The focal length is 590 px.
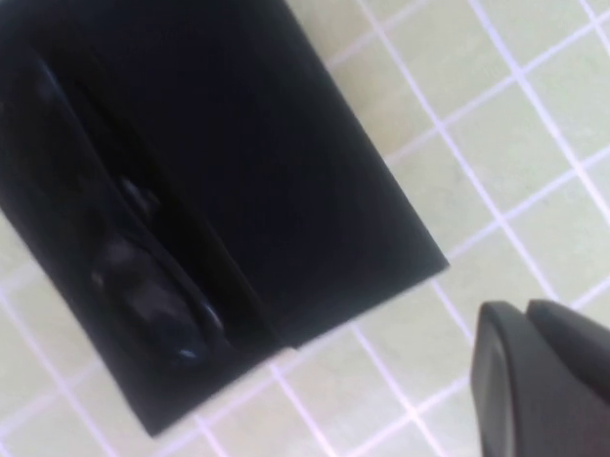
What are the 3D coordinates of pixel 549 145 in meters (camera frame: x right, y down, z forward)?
(0.107, -0.036, 0.263)

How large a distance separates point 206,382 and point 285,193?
0.257ft

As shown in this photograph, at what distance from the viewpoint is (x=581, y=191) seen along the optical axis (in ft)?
0.864

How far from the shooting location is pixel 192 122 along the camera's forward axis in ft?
0.697

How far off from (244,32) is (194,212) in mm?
66

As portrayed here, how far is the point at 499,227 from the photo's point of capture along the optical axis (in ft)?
0.864

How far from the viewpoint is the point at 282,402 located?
26.5 cm

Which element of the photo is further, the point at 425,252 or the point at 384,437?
the point at 384,437

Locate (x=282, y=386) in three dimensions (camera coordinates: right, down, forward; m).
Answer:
(-0.010, 0.071, 0.265)

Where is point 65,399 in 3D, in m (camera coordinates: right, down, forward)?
(-0.105, 0.075, 0.259)

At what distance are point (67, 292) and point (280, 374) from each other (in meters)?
0.097

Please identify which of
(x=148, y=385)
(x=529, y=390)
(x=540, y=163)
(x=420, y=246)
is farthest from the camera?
(x=540, y=163)

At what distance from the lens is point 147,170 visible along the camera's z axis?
0.222 meters

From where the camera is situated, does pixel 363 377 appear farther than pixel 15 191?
Yes

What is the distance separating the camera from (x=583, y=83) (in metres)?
0.262

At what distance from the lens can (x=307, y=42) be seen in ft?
0.648

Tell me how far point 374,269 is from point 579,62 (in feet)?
0.457

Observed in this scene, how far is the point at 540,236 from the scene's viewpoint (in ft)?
0.865

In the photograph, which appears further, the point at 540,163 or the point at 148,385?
the point at 540,163

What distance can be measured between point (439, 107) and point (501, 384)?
0.182 meters

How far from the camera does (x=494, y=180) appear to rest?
263mm

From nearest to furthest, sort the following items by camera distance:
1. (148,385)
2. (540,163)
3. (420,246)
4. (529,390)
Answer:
(529,390), (420,246), (148,385), (540,163)

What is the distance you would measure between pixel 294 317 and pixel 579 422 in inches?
5.94
